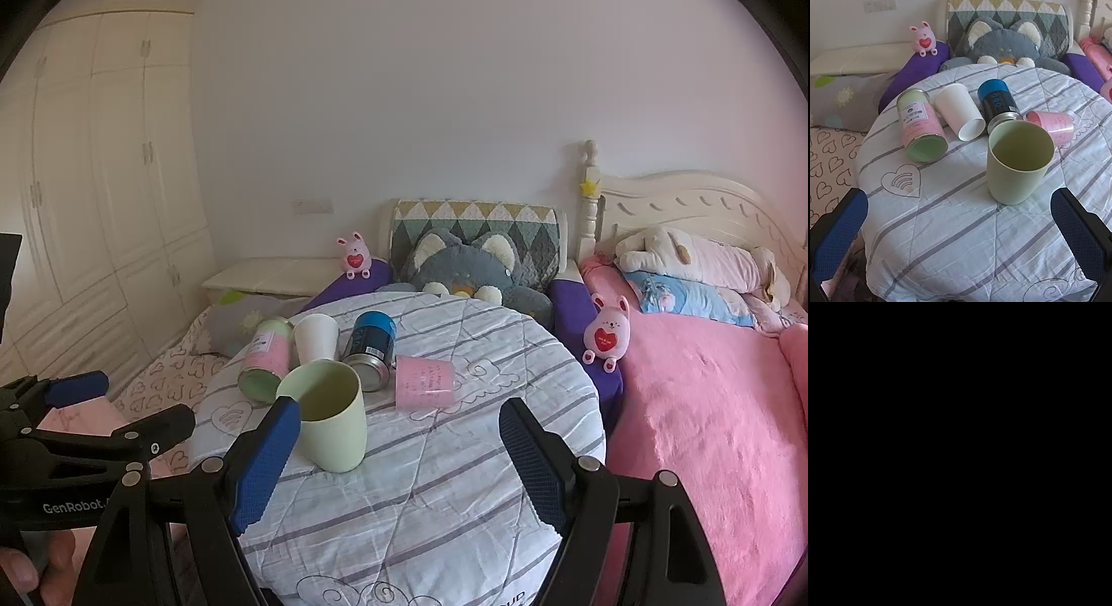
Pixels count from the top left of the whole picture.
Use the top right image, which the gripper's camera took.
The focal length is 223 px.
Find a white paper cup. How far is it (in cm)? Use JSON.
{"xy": [961, 111], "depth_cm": 36.5}
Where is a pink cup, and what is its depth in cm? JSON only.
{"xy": [1051, 124], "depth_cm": 32.9}
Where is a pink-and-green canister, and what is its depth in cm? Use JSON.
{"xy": [919, 125], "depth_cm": 32.7}
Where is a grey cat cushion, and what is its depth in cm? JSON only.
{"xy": [1007, 43], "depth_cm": 96.6}
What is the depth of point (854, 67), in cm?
122.9
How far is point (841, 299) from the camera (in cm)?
45.7
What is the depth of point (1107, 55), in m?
0.976
